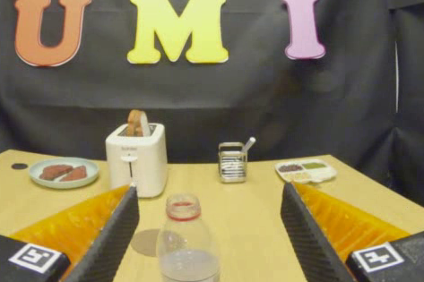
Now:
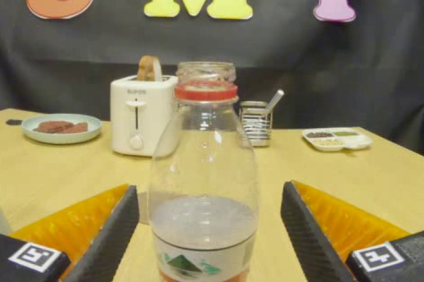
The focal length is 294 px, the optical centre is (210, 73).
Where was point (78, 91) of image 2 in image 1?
[72, 134]
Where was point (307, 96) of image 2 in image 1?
[281, 129]
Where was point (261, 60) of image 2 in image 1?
[237, 100]
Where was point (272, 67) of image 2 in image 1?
[247, 106]
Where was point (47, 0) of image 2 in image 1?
[34, 48]
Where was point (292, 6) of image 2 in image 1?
[265, 47]
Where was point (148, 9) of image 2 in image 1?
[131, 56]
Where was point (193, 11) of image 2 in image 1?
[172, 57]
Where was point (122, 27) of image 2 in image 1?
[107, 73]
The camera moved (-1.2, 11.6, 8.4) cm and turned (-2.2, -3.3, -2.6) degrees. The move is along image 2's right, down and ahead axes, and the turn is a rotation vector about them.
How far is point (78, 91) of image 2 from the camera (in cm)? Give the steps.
Same point in image 1: (72, 134)
Lens distortion: too large to triangulate
Depth ≈ 87.7 cm
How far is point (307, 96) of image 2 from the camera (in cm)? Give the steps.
Same point in image 1: (281, 129)
Lens distortion: too large to triangulate
Depth ≈ 89.2 cm
